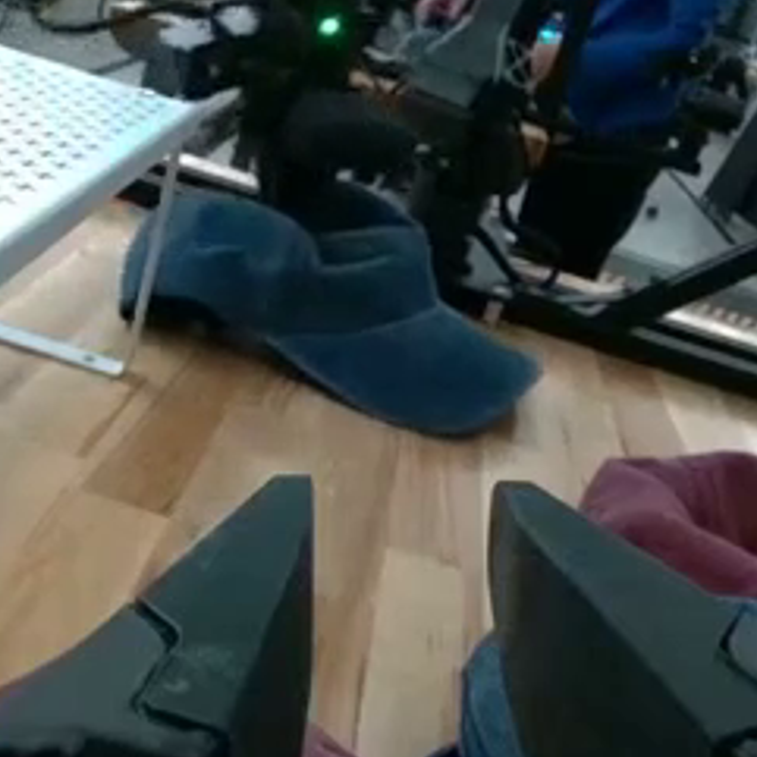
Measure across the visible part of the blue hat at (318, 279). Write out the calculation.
Real size ≈ 23.3 cm
Opposite edges: (169, 212), (535, 378)
Size in pixels = √((535 − 169)² + (378 − 212)²) = 402 px
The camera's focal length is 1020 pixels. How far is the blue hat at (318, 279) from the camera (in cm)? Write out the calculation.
Depth = focal length × real size / size in pixels = 1020 × 23.3 / 402 = 59.1 cm
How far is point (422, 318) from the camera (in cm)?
58.9
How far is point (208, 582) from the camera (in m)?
0.079
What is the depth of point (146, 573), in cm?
37.7
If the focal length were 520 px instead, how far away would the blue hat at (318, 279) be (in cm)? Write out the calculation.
Depth = focal length × real size / size in pixels = 520 × 23.3 / 402 = 30.1 cm
